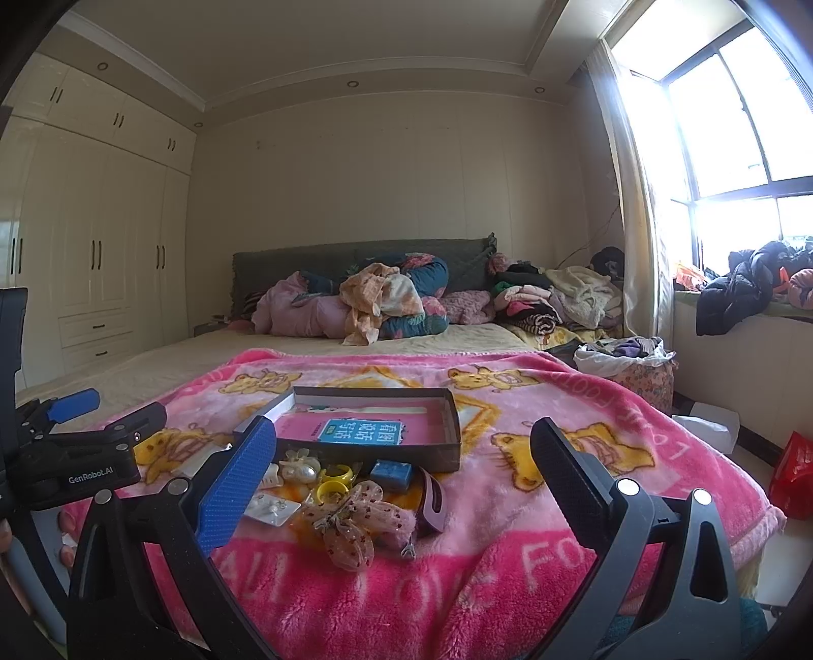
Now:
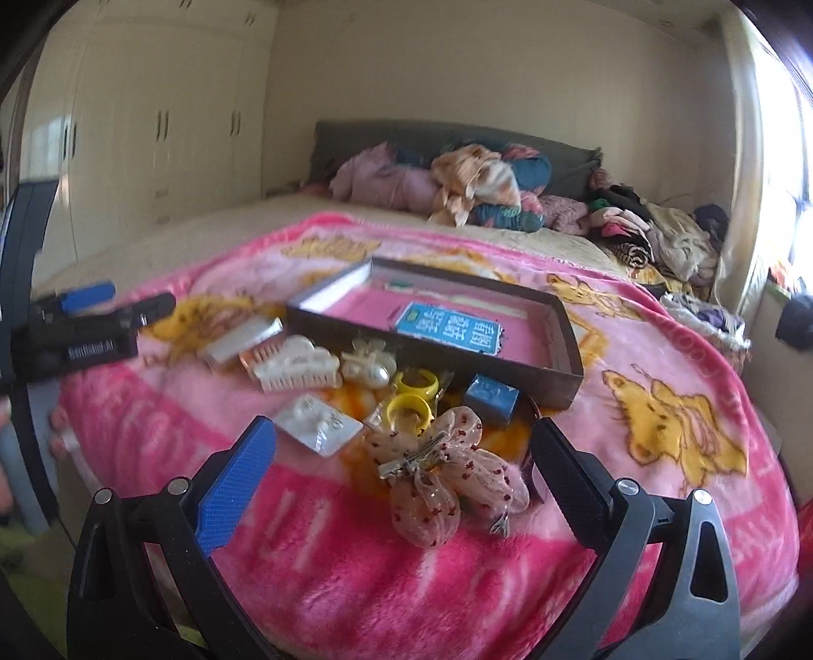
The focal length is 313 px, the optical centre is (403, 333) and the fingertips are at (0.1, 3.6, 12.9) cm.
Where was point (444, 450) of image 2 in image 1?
[352, 504]
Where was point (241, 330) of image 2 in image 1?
[201, 453]
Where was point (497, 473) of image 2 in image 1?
[388, 511]
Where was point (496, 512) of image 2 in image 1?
[401, 541]
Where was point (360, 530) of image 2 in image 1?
[309, 569]
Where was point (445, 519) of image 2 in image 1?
[360, 545]
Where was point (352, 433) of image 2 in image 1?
[294, 510]
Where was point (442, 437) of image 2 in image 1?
[350, 498]
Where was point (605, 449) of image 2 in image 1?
[493, 489]
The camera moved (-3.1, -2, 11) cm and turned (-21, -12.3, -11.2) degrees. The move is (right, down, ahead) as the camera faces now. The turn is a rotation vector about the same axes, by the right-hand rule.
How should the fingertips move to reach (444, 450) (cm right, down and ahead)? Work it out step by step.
Same point in image 1: (352, 504)
Lens distortion: too large to triangulate
Depth by eye ≈ 17.0 cm
Right of the camera ≈ 2.4 cm
Down from the camera ≈ 6.7 cm
From the fingertips = (right, down, depth) - fingertips = (2.4, 6.7, 17.0) - (0.1, 3.6, 12.9) = (2.3, 3.1, 4.1) cm
Is that point where the fingertips would close? no
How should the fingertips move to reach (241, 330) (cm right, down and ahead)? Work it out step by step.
Same point in image 1: (201, 453)
Lens distortion: too large to triangulate
Depth by eye ≈ 29.9 cm
Right of the camera ≈ -17.1 cm
Down from the camera ≈ -0.4 cm
From the fingertips = (right, down, depth) - fingertips = (-17.1, -0.4, 29.9) - (0.1, 3.6, 12.9) = (-17.2, -4.0, 17.0) cm
Is that point where the fingertips would close? no
